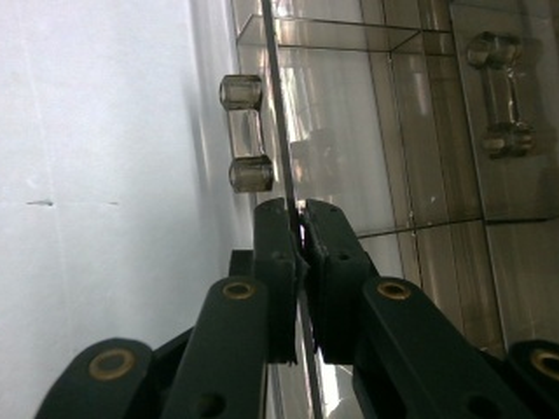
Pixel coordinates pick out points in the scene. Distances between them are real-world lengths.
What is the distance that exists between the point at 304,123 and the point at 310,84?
1.5 cm

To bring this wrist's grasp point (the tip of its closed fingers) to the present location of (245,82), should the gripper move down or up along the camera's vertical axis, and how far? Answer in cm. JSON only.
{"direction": "up", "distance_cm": 4.6}

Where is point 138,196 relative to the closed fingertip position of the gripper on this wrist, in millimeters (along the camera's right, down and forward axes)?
(-47, -12, 1)

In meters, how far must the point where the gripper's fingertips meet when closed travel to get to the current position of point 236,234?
0.019

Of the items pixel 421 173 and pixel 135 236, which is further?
pixel 421 173

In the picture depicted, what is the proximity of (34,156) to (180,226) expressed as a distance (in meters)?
0.046

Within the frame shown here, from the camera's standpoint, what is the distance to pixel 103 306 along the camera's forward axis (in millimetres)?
107

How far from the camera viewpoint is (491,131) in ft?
0.349

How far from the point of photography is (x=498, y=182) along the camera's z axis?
0.115 metres

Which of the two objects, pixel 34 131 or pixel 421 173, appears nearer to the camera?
pixel 34 131

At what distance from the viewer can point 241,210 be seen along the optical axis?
0.121m

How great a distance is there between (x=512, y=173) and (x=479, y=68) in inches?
1.23

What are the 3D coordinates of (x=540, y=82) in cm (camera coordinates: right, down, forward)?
(6.8, -3.3, 10.1)

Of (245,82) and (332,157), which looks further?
(332,157)

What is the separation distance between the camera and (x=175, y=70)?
0.122 metres

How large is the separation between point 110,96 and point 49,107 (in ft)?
0.056

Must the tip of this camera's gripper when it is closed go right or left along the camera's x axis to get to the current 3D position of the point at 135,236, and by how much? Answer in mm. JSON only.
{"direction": "left", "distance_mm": 47}

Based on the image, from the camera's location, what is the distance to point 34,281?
0.100 metres

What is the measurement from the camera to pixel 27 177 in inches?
3.99

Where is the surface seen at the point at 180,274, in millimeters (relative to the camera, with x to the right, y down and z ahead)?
(-31, 20, 117)

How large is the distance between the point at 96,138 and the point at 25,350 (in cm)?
6.2

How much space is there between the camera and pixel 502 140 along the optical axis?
10.5 centimetres

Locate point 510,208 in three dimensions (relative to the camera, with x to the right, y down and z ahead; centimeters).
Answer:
(6.7, 0.0, 11.3)

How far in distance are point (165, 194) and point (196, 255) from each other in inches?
0.85

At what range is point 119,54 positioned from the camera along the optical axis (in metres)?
0.115
